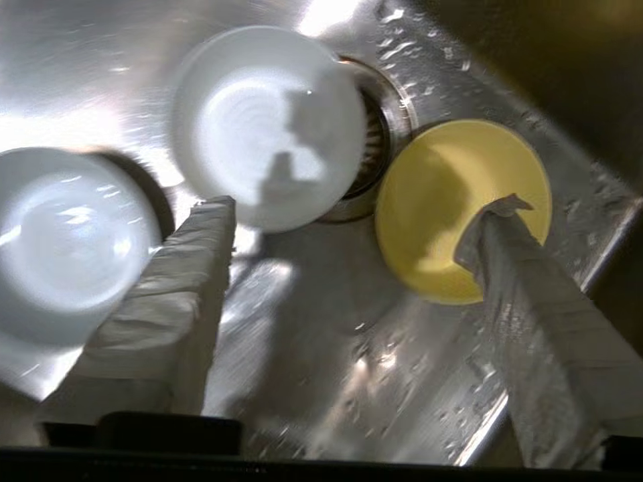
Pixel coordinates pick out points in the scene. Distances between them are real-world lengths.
> What's the length of the vector from the spot at pixel (47, 278) to the spot at pixel (117, 37)?
roughly 16.9 centimetres
> distance from the spot at pixel (352, 227) to the spot at pixel (94, 191)?
roughly 18.1 centimetres
> How much distance separates the camera from the spot at pixel (94, 191)?
roughly 28.2 centimetres
> How far off is the spot at pixel (419, 34) from whoever took this picture?
roughly 31.1 centimetres
> What's the camera's distance to the spot at pixel (21, 103)?
roughly 28.0 centimetres
> For this image, determine the depth of the spot at pixel (47, 278).
roughly 28.5 centimetres
> Say whether the spot at pixel (352, 227) is located less than 10 centimetres from the camera that shot this.
no
